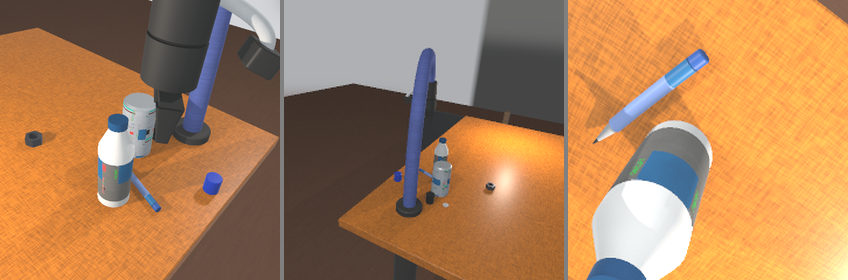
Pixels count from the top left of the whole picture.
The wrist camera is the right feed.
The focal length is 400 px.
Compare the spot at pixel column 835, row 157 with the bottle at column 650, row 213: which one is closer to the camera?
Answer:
bottle at column 650, row 213
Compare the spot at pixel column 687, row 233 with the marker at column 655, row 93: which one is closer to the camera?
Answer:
spot at pixel column 687, row 233
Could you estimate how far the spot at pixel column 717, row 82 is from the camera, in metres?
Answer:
0.301
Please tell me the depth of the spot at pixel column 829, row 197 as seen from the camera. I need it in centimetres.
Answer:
32.6
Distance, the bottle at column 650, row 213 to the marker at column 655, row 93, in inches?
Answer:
4.5
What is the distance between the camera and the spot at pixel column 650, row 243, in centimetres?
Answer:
20.0
